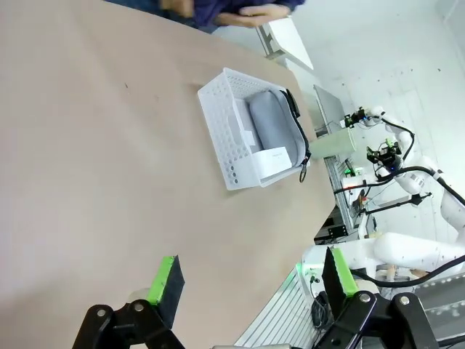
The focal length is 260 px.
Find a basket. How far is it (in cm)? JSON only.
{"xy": [223, 97], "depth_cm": 43.3}
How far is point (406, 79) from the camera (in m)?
2.145
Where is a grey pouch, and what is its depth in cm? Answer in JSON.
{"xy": [273, 108], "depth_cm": 58.0}
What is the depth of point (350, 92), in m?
2.511
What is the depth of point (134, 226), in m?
0.299
